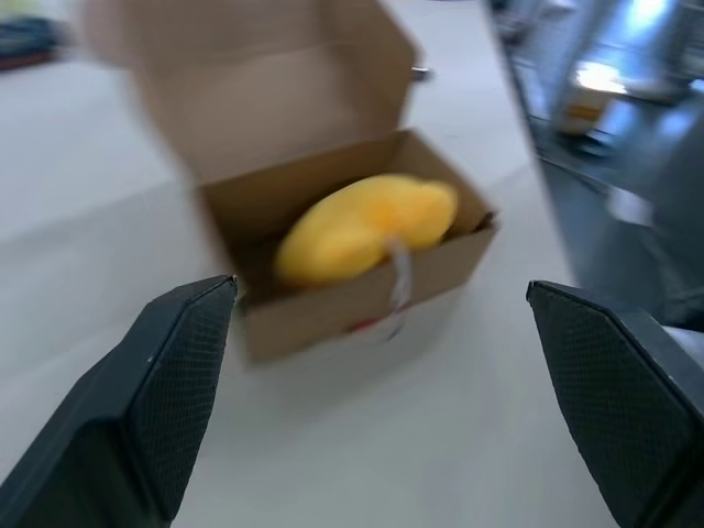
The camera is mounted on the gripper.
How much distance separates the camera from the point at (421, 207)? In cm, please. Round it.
Approximately 24 centimetres.
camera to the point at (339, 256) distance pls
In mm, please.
Roughly 218 millimetres.
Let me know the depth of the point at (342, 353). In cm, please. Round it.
24 centimetres, roughly.
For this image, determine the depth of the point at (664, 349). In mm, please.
Estimated at 66 millimetres.
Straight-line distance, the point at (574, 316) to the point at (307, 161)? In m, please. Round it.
It comes to 0.20 metres.
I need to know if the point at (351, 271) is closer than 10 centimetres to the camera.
no
